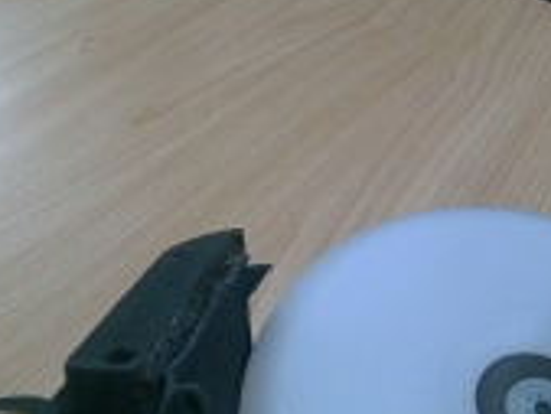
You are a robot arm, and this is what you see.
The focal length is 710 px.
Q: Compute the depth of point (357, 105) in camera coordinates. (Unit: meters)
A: 0.351
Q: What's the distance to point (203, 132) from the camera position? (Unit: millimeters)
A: 326
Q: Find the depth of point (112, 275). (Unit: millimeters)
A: 261
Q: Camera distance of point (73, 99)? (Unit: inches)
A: 13.2
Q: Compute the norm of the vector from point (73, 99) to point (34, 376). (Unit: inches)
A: 5.7
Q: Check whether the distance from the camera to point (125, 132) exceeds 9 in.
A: Yep.
